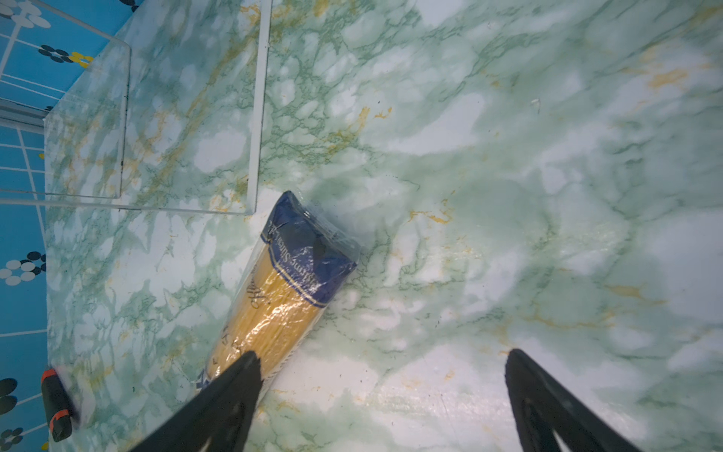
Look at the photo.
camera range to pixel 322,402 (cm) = 19.5
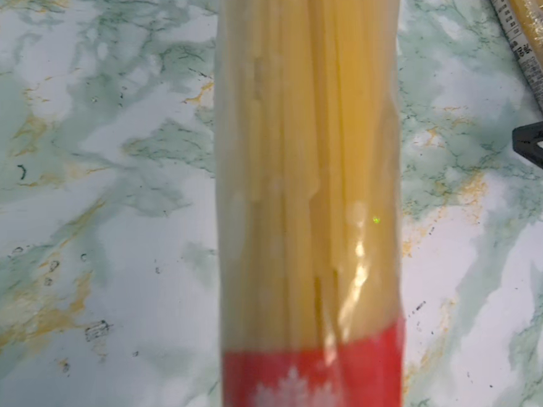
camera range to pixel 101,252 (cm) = 18.7
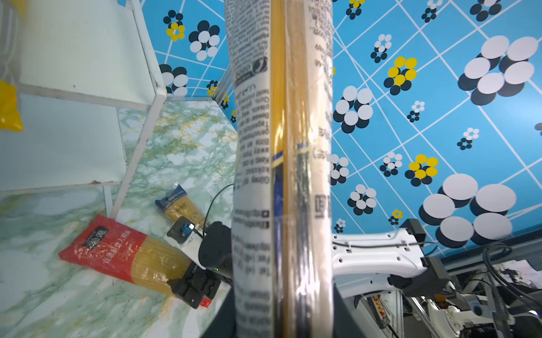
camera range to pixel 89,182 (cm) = 28.8
